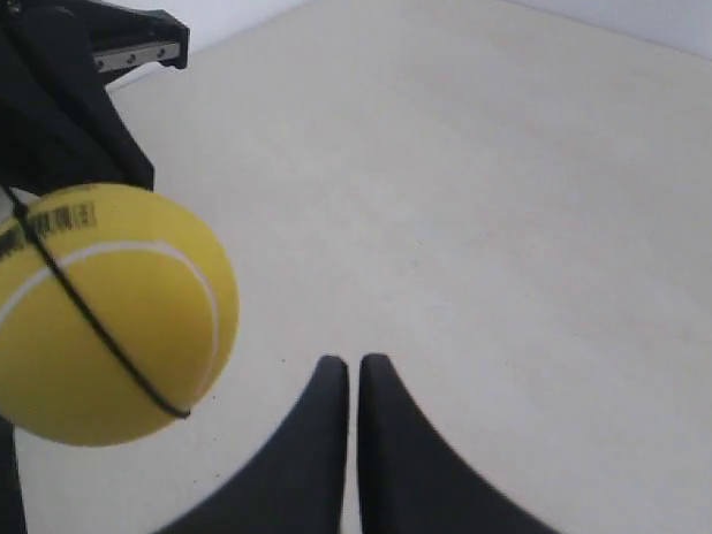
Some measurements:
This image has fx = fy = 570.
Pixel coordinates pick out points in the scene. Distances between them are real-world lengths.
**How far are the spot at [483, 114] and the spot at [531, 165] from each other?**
I get 4.2 inches.

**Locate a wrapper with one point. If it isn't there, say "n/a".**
n/a

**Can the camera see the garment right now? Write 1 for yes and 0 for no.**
0

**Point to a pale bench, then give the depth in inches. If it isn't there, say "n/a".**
[509, 221], 18.2 inches

